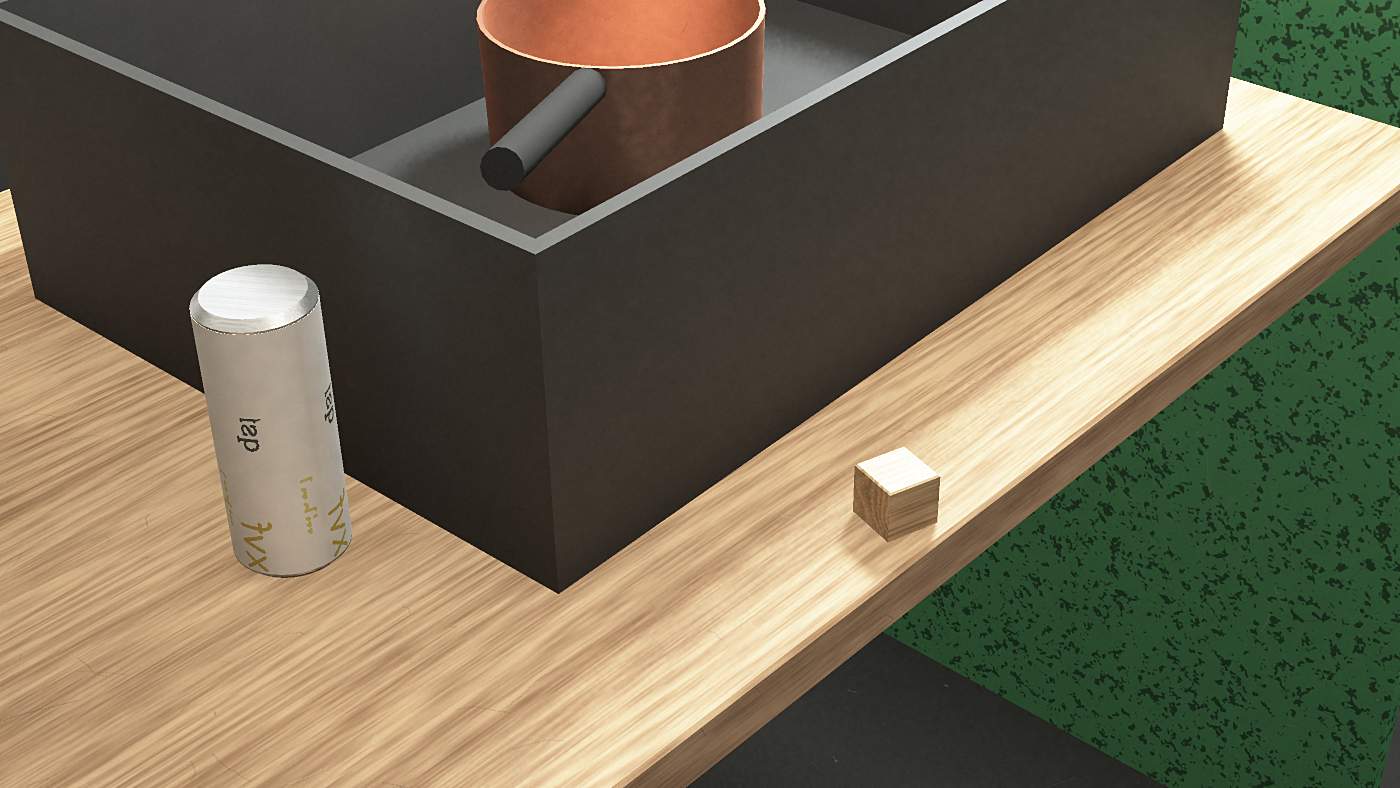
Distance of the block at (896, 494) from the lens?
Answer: 872 millimetres
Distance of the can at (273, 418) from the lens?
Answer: 820 millimetres
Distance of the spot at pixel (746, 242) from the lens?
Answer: 874 millimetres
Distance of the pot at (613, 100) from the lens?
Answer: 1097 millimetres
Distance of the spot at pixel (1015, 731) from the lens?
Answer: 1833 millimetres
